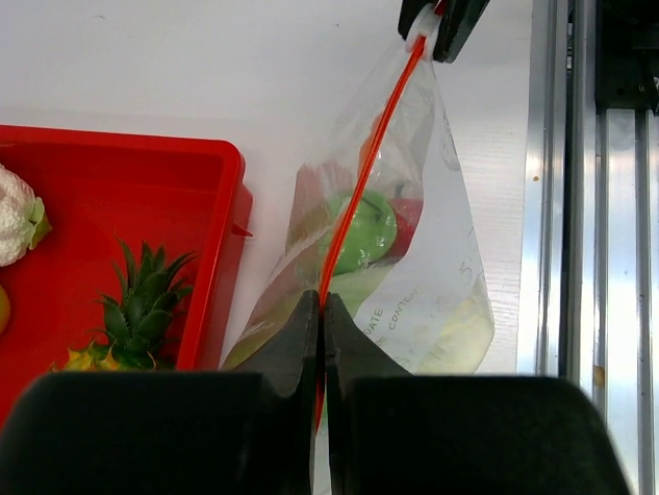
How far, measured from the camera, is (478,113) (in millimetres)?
367

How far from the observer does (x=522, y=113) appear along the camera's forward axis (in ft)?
1.18

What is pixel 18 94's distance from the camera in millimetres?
480

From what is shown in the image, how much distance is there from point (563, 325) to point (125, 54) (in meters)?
0.53

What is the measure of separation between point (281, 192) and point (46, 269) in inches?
10.11

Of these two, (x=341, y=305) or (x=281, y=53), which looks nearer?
(x=341, y=305)

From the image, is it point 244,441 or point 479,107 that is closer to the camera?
point 244,441

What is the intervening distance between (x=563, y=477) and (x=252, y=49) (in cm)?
47.3

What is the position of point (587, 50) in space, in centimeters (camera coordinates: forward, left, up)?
(35.9, -23.0, 17.6)

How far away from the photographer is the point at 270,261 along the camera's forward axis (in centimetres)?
37.0

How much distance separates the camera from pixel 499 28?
1.254ft

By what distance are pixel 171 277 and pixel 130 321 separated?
4.5 centimetres

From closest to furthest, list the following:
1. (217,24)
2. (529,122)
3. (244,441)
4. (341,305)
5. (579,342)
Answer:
(244,441), (341,305), (579,342), (529,122), (217,24)

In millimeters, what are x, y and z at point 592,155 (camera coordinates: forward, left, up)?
(339, -222, 77)

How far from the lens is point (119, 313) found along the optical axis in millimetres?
300

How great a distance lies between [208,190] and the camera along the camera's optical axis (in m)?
0.39

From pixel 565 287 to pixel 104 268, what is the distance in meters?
0.42

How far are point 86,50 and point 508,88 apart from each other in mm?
470

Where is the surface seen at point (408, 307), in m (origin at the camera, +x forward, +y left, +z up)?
(0.169, -0.033, -0.025)

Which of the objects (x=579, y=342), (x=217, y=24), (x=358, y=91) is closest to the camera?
(x=579, y=342)

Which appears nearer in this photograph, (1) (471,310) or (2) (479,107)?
(1) (471,310)

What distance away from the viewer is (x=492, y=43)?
38.0 centimetres

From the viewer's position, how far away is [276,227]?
1.238ft
